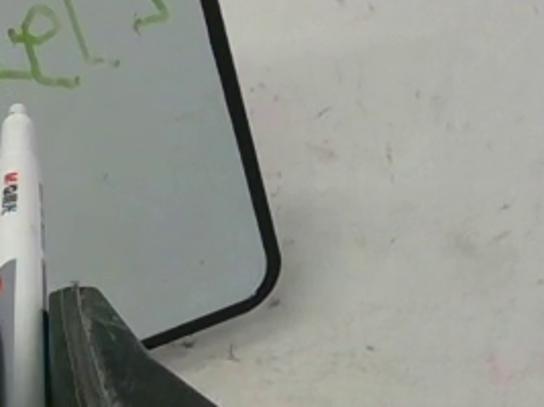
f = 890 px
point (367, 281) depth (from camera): 15.7 inches.
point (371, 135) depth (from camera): 17.8 inches.
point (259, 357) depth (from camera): 14.8 inches.
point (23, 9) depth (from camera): 11.1 inches.
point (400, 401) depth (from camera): 14.4 inches.
